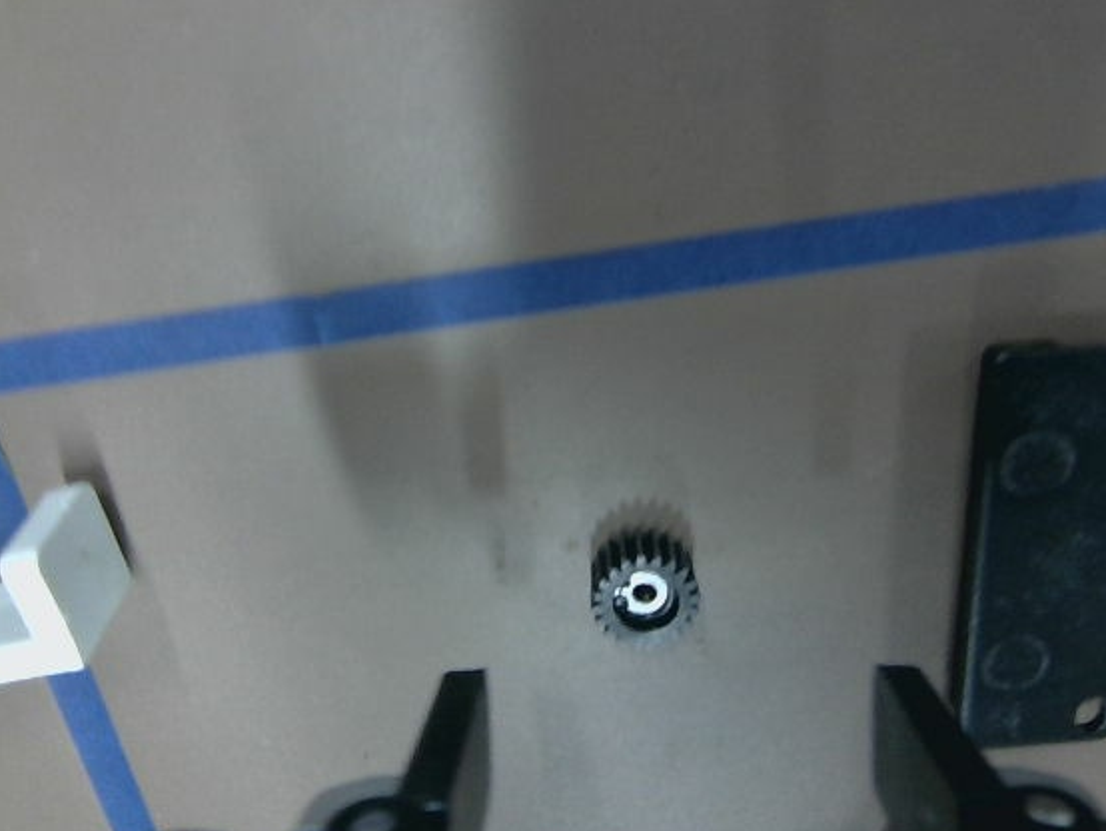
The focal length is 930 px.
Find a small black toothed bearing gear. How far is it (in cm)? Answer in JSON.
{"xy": [643, 566], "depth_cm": 18.5}
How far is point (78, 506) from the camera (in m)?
0.17
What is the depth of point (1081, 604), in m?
0.19
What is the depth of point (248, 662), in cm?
19.6
